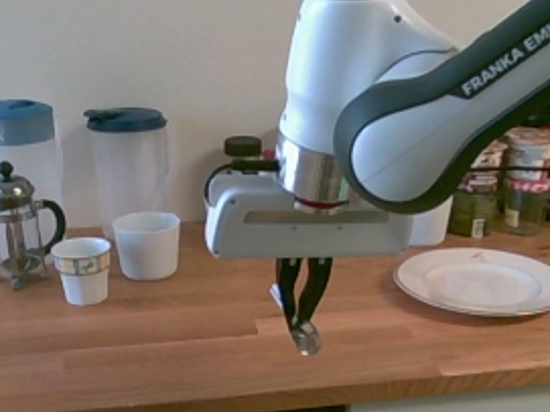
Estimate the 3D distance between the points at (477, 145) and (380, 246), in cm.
24.6
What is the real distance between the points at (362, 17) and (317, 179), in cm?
14.2
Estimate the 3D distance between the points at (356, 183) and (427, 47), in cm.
13.6
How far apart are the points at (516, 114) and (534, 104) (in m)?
0.013
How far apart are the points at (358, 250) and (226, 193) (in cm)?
15.0
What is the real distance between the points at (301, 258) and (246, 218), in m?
0.079
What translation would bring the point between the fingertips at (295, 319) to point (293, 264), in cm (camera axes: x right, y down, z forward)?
-0.4, -5.5, -6.1
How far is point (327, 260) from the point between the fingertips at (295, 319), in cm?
8.7
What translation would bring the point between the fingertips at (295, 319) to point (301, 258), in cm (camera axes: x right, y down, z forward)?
0.4, -6.0, -6.3
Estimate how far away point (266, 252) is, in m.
0.784
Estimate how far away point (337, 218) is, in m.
0.778
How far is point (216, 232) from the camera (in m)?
0.758
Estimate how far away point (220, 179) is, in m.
0.740
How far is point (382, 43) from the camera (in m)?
0.651
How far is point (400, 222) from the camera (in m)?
0.790
